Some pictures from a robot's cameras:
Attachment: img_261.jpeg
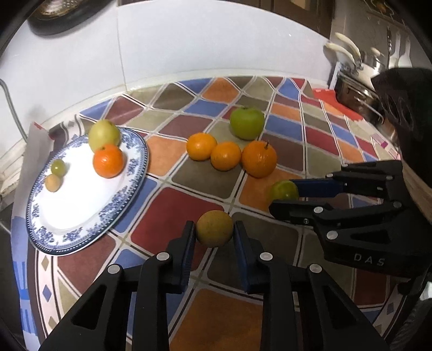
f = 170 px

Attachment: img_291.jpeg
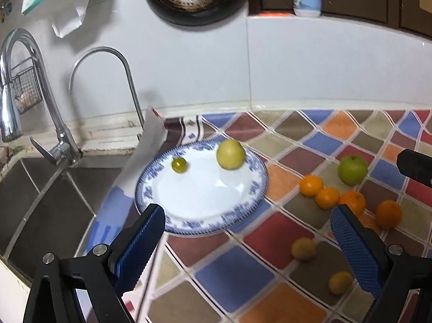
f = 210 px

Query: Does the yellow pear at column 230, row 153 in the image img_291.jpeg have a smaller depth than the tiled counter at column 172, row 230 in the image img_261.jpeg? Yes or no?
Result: no
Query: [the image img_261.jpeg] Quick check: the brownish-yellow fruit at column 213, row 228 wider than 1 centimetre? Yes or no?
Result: yes
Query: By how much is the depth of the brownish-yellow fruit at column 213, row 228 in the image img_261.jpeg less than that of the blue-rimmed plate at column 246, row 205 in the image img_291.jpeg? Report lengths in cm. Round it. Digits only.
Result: 18
